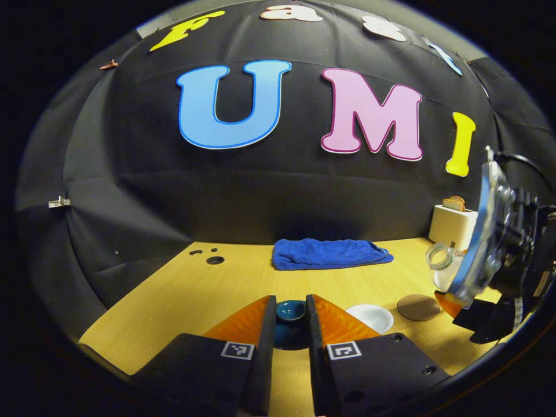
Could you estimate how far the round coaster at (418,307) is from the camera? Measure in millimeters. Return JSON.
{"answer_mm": 238}
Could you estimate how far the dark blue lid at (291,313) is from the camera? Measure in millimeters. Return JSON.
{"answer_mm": 118}
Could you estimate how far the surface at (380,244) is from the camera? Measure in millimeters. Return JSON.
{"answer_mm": 594}
